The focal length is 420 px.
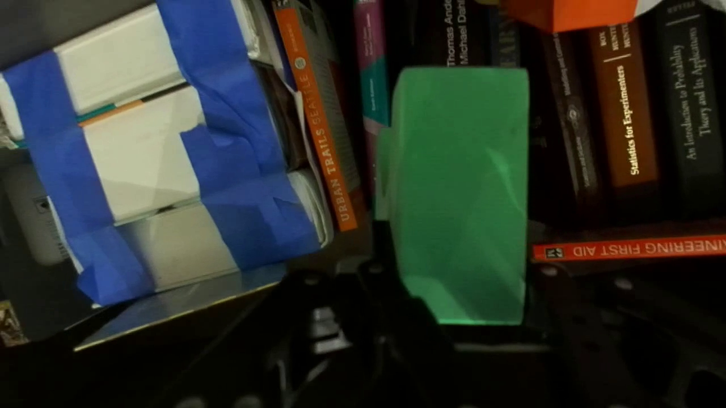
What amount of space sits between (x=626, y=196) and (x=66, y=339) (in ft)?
1.892

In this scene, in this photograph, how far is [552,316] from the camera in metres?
0.098

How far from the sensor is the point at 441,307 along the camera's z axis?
12.4cm

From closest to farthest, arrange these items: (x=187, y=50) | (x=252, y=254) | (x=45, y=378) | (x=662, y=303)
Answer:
(x=662, y=303) → (x=187, y=50) → (x=252, y=254) → (x=45, y=378)

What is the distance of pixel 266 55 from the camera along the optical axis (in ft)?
0.853

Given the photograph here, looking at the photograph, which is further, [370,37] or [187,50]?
[370,37]

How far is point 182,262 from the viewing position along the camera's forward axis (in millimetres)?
309

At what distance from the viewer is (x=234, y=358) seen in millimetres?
88

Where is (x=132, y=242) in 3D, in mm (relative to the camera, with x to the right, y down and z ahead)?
(-168, 28, 304)

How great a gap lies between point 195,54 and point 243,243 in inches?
4.90

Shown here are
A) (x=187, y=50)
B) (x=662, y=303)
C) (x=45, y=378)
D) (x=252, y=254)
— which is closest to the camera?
(x=662, y=303)

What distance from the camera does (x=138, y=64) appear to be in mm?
270

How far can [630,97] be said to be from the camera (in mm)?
285

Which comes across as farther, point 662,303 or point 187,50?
point 187,50

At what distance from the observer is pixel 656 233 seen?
257 millimetres

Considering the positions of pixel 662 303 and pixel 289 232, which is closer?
pixel 662 303

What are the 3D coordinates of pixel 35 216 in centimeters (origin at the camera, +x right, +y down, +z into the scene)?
(-37.8, 1.5, 48.0)

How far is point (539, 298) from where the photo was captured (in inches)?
4.42

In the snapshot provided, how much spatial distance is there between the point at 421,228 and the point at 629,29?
0.835 feet

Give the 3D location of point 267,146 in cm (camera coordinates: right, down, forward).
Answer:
(-6.0, -3.6, 26.1)

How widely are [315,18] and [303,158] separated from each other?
11.8 centimetres

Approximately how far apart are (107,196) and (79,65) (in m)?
0.089

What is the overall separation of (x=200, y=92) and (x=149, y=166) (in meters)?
0.066
